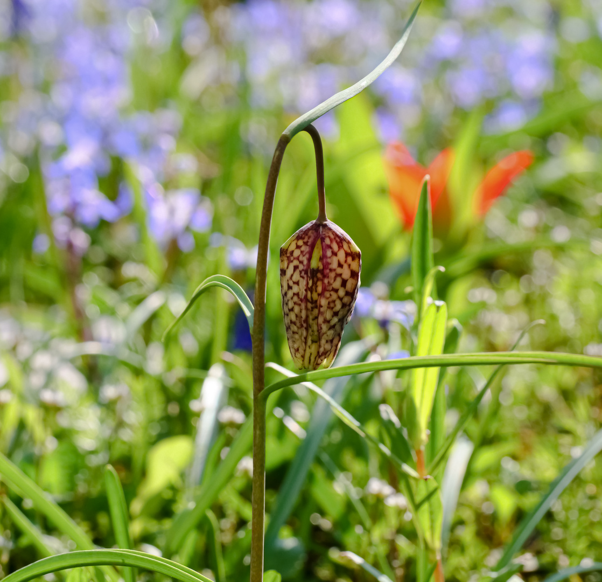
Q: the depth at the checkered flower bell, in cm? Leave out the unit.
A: 25
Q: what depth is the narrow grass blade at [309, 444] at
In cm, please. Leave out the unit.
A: 32
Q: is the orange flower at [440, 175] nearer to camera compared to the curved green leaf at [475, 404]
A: No.
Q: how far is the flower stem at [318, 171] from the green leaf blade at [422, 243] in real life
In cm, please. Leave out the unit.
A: 7
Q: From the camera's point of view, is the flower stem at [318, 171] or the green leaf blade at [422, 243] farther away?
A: green leaf blade
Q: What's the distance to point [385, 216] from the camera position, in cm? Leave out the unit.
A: 53
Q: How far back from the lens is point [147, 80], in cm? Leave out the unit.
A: 68
